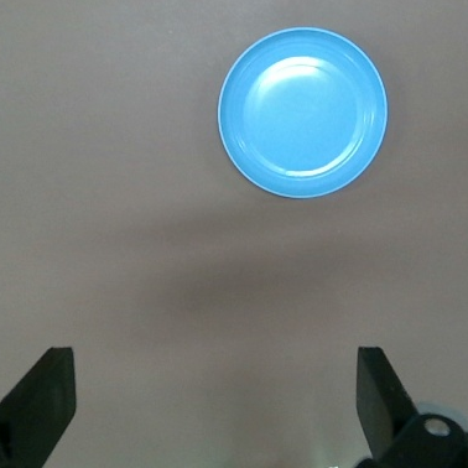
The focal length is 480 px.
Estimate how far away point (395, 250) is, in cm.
61.4
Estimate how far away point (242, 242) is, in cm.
60.9
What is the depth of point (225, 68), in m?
0.573
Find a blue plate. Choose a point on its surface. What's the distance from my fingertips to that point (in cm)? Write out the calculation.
Where the fingertips would meet: at (217, 357), depth ≈ 16.4 cm
Blue plate: at (302, 99), depth ≈ 57.4 cm
Ahead = object depth − fingertip depth = 57.4 − 16.4 = 41.0 cm
Right of the fingertips ≈ 7.6 cm
Down from the fingertips ≈ -15.4 cm
Distance = √(ahead² + right² + down²) = √(41.0² + 7.6² + (-15.4)²) = 44.5 cm
